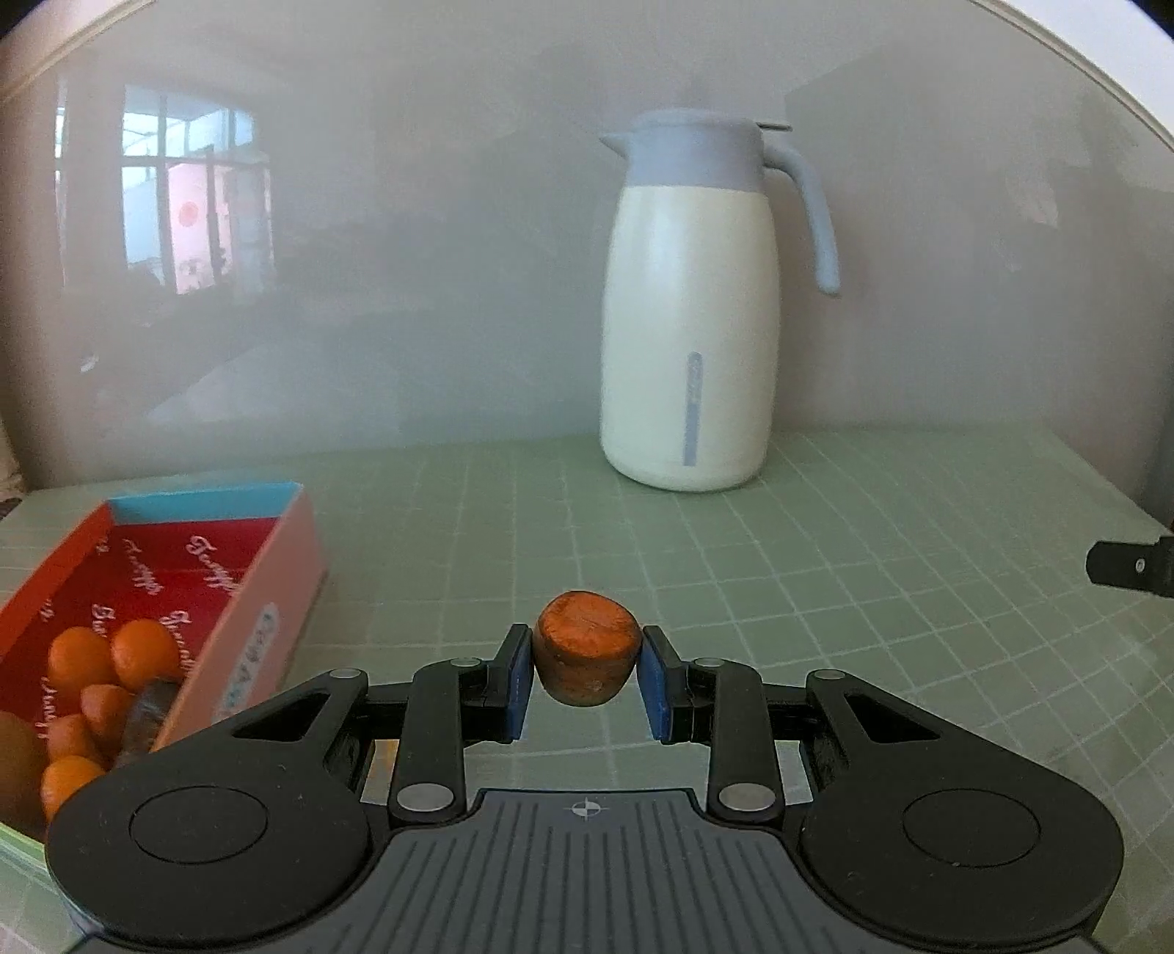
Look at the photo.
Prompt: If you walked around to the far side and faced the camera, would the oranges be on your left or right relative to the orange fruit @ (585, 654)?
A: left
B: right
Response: B

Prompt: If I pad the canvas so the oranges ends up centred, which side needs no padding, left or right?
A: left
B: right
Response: B

